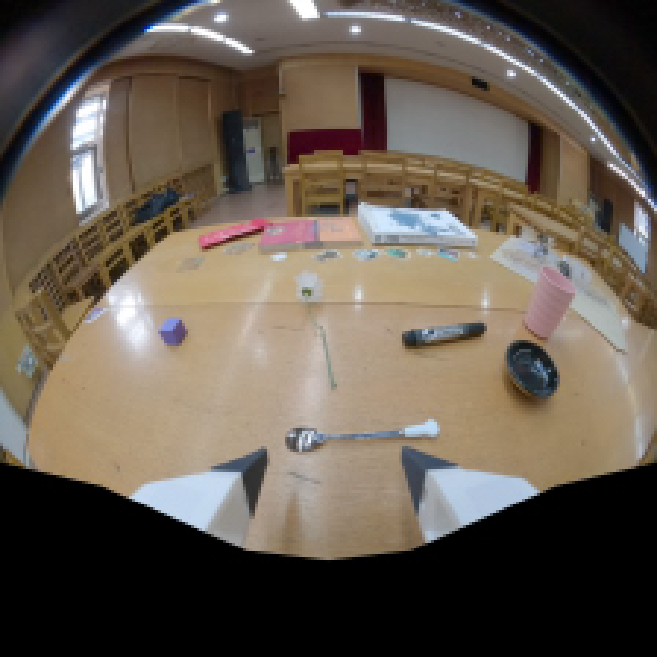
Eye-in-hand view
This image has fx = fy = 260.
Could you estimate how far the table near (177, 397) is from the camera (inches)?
10.5 in
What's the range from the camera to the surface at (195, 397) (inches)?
10.6 in
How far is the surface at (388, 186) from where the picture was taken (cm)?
210.2 cm
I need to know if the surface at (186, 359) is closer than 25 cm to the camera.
No
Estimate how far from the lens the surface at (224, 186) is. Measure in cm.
469.5 cm
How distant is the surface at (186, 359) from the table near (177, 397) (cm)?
6.4 cm
